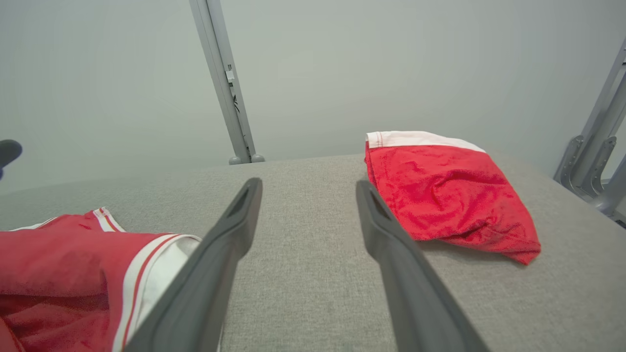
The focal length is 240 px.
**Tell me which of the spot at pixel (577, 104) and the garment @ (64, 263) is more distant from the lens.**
I'd go with the spot at pixel (577, 104).

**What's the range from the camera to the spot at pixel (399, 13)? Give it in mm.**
Roughly 530 mm from the viewpoint.

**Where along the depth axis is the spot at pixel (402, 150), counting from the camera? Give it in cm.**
Roughly 29.1 cm.

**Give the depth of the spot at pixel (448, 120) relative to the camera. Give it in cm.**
Roughly 65.5 cm from the viewpoint.

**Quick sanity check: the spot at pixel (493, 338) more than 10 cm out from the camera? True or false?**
True.

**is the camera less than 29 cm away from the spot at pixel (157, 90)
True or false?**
False.

